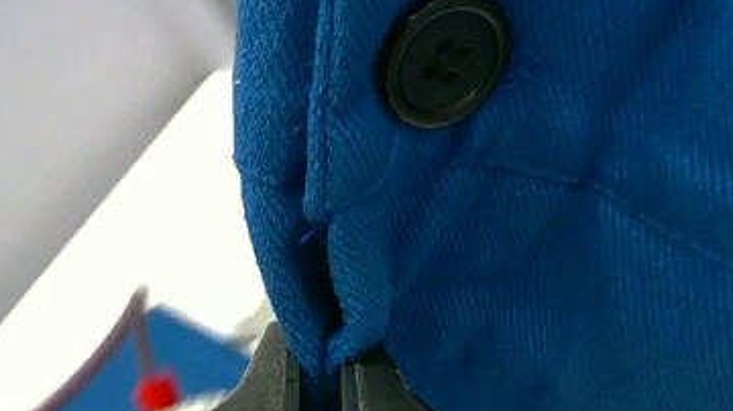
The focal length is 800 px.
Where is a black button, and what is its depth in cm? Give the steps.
Pixel: (444, 60)
Edges: (393, 111), (497, 8)
Apparent span = √((497 − 393)² + (111 − 8)²) = 146 px
Real span ≈ 2.1 cm
Distance = focal length × real span / apparent span = 800 × 2.1 / 146 = 11.5 cm
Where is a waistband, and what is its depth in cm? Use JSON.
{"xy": [339, 314], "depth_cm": 12.4}
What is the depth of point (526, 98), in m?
0.126
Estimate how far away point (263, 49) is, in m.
0.107
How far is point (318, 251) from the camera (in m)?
0.121
